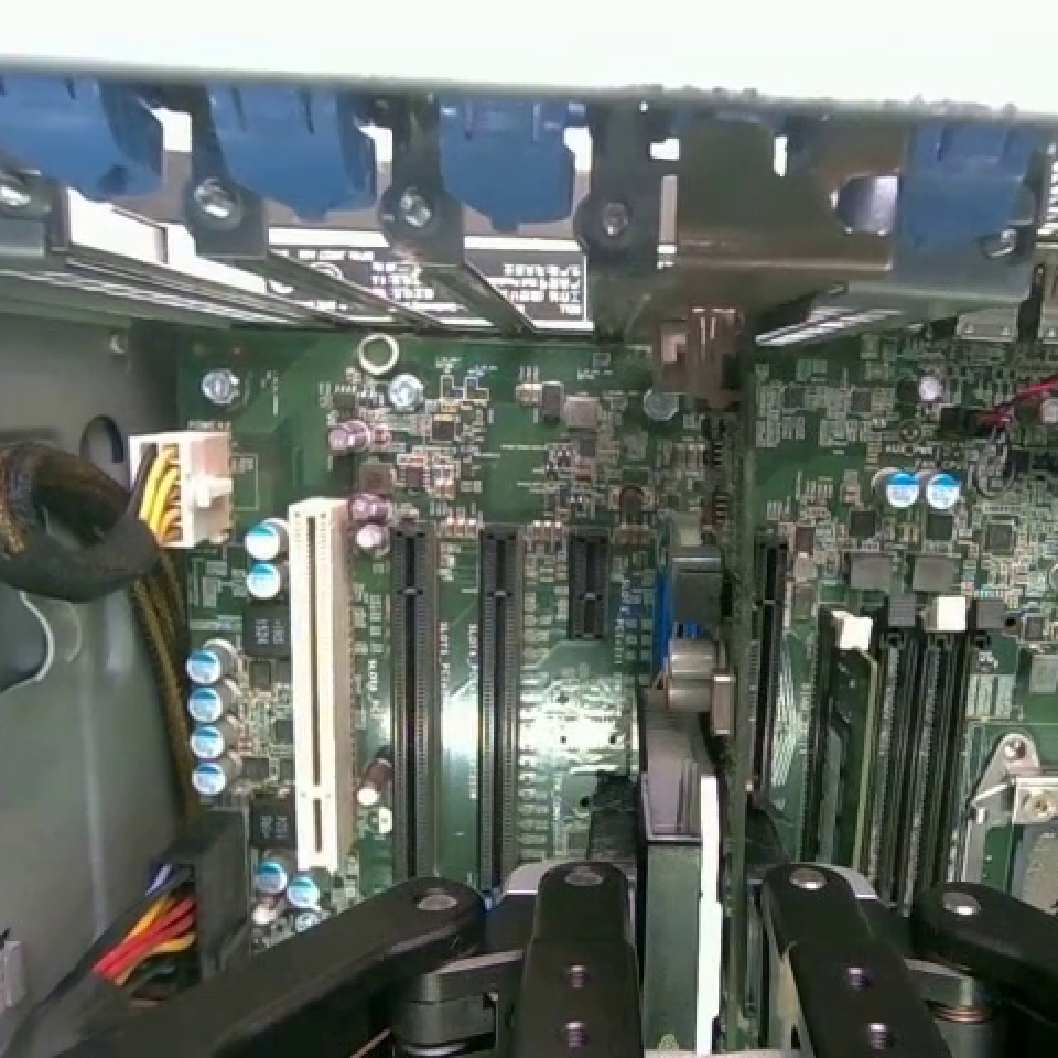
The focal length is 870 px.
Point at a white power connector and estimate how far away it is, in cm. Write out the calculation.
Position in the image: (206, 450)
Edge pixels: (179, 433), (186, 547)
Span in the image = sqrt((186 - 179)^2 + (547 - 433)^2) = 114 px
Real span ≈ 2.4 cm
Distance = focal length * real span / span in the image = 870 * 2.4 / 114 = 18.3 cm
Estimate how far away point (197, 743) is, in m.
0.203
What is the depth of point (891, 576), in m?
0.209
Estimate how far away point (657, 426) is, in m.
0.203
